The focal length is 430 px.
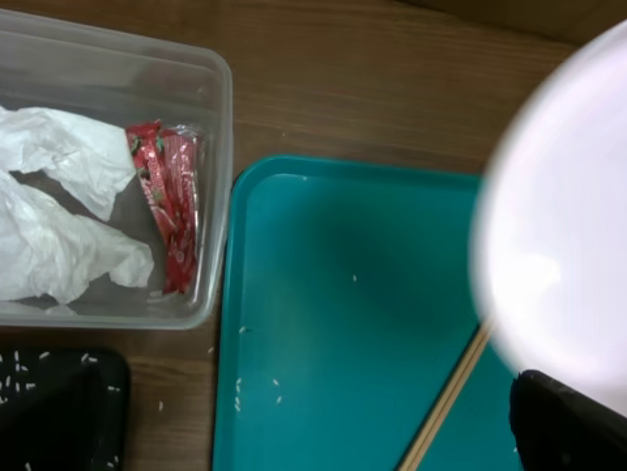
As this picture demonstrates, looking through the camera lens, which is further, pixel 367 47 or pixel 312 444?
pixel 367 47

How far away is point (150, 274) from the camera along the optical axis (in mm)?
338

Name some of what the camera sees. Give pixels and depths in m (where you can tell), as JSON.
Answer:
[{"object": "wrapper", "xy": [167, 196], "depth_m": 0.336}, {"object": "clear tub", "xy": [220, 119]}, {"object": "napkin", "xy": [24, 196], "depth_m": 0.307}]

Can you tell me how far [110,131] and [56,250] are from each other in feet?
0.334

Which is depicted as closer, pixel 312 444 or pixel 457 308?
pixel 312 444

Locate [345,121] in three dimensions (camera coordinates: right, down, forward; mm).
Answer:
(31, -112, 416)

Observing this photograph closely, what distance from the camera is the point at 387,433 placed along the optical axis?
37.5cm

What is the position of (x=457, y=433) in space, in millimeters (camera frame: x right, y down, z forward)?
(133, 183, 390)

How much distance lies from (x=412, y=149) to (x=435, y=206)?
0.201 ft

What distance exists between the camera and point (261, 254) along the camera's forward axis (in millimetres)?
374

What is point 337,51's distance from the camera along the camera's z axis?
425 mm

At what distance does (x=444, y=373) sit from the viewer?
0.396 m

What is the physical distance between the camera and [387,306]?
0.394m

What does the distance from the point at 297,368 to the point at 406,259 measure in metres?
0.143

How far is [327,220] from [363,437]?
0.194 m

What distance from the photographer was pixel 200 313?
257mm

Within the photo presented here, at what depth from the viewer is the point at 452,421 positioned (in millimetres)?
391

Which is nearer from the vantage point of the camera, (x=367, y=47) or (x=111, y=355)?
(x=111, y=355)
